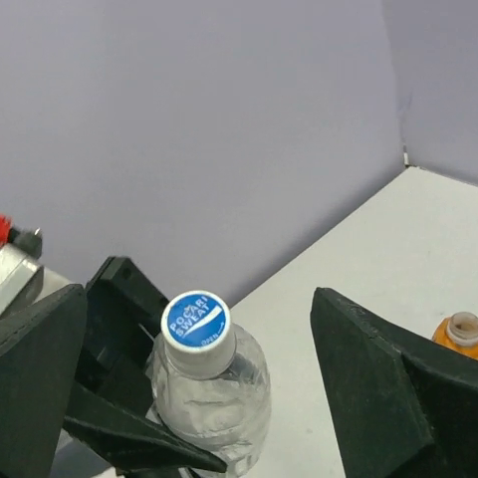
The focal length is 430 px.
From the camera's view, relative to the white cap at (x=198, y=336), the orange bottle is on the right.
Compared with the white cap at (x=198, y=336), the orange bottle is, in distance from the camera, farther.
